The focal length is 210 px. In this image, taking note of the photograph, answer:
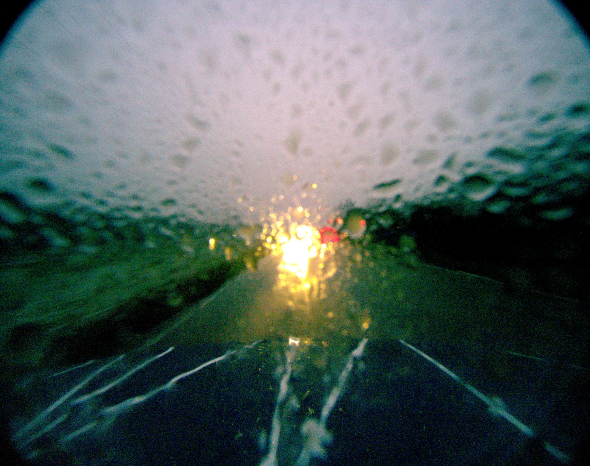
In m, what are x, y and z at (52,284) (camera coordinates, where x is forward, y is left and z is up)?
(22.85, 26.88, -5.41)

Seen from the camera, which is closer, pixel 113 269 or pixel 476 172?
pixel 476 172

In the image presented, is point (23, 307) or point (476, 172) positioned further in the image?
point (23, 307)

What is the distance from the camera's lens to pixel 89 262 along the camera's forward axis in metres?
40.7

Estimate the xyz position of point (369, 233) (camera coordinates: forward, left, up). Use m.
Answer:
(31.31, -11.02, 0.33)

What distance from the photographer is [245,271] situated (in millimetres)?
9762

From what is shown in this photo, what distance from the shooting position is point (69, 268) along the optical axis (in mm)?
34340

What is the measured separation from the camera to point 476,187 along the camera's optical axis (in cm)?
1567

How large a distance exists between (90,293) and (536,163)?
31895 millimetres

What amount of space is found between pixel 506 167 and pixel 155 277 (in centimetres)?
3279

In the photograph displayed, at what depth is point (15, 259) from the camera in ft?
152

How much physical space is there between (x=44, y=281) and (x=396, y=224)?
135 feet

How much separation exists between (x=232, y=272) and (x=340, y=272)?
15.6 ft

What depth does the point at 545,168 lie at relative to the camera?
9516 millimetres

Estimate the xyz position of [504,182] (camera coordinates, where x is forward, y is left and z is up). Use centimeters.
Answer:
(1255, -1263, 322)

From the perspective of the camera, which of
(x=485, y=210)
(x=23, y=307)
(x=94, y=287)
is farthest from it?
(x=94, y=287)

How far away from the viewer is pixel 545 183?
8.96 m

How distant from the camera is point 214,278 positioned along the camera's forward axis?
25.6ft

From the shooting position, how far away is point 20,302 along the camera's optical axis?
658 inches

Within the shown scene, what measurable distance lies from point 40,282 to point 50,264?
22178mm

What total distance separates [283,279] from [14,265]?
5854 centimetres

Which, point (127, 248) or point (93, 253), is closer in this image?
point (93, 253)

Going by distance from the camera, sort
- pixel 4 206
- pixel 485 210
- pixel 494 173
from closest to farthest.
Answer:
pixel 485 210 < pixel 494 173 < pixel 4 206
